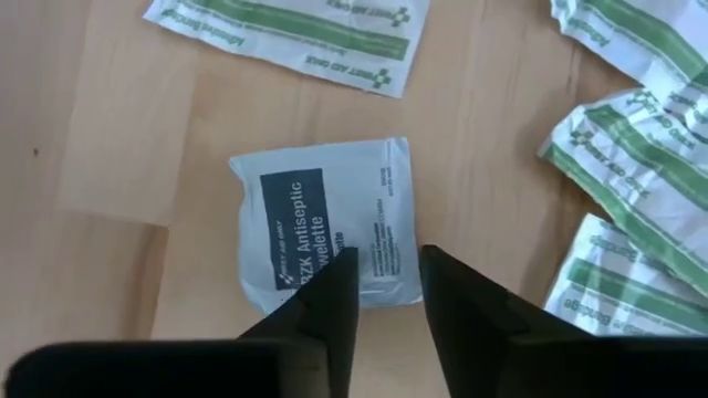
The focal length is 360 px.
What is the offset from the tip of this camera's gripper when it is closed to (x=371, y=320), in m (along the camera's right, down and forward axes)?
(-0.007, 0.020, 0.005)

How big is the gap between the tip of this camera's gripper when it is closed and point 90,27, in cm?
11.9

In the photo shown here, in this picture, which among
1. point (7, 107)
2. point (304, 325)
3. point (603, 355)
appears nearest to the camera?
point (603, 355)

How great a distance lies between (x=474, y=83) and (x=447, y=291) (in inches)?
2.62

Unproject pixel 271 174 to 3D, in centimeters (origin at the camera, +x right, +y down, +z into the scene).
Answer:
(-2.7, -0.8, 10.8)

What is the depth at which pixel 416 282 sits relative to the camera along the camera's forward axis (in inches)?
4.28

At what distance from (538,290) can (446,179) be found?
0.05 meters

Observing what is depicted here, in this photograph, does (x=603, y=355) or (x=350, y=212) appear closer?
(x=603, y=355)

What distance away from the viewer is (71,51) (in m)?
0.11

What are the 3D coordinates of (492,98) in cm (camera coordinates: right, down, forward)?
(4.2, -3.2, 11.2)

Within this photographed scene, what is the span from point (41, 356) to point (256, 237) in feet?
0.25

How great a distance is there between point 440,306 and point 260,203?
0.06 m

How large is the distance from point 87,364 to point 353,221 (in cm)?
7.8

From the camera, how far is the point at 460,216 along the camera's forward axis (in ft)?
0.38

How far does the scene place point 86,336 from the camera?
0.11 m

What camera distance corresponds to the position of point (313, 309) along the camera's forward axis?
0.221 ft

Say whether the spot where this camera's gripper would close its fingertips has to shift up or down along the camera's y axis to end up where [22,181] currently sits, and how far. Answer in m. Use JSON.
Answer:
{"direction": "up", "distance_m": 0.024}

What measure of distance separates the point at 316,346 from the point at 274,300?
0.06m

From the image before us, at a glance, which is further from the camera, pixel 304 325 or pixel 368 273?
pixel 368 273

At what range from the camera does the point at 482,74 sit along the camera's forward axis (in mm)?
112

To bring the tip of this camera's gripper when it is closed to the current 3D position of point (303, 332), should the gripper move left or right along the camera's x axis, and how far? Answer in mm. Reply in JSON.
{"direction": "left", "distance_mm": 20}

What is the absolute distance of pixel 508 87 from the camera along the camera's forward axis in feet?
0.37

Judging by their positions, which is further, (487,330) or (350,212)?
(350,212)

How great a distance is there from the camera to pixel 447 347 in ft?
0.27

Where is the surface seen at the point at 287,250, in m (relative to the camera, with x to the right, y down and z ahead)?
(-0.022, 0.016, 0.109)

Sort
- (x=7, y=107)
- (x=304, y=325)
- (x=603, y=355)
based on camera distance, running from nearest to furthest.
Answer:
1. (x=603, y=355)
2. (x=304, y=325)
3. (x=7, y=107)

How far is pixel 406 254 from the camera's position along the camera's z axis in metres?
0.11
